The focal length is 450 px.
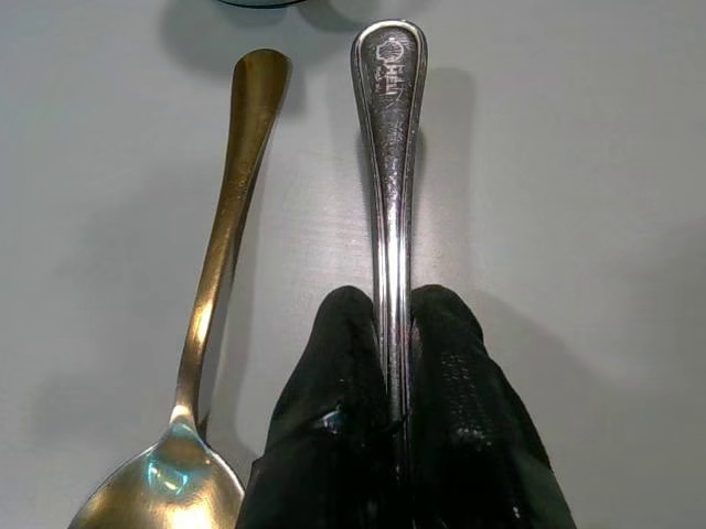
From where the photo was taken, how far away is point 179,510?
0.093 m

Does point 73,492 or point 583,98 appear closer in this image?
point 73,492

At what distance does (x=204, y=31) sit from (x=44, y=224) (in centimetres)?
8.7

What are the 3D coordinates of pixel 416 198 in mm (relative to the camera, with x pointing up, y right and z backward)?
(17, 18, -124)

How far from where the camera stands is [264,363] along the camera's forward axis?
0.108m

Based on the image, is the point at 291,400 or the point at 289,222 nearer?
the point at 291,400

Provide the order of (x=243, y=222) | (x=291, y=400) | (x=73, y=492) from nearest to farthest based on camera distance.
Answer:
(x=291, y=400) < (x=73, y=492) < (x=243, y=222)

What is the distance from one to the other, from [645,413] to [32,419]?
14.2 cm

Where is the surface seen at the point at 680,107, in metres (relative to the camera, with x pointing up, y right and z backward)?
(0.047, 0.100, -0.134)

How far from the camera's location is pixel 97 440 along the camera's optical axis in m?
0.103

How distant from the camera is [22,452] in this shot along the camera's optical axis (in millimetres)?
104

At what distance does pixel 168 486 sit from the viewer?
3.77 inches

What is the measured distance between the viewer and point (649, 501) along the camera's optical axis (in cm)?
9.1

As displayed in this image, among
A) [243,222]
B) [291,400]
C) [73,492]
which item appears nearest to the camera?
[291,400]

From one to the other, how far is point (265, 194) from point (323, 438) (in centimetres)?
8.3

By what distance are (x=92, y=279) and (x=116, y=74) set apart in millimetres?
77

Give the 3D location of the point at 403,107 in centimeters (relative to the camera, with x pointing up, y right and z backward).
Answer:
(3.9, 1.3, -11.2)

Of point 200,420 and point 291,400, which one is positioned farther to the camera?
point 200,420

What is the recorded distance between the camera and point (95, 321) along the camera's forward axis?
0.115 metres

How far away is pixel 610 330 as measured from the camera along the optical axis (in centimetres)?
10.7

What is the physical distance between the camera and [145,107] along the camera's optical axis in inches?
5.73

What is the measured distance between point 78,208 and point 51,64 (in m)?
0.066

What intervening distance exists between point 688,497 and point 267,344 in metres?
0.096
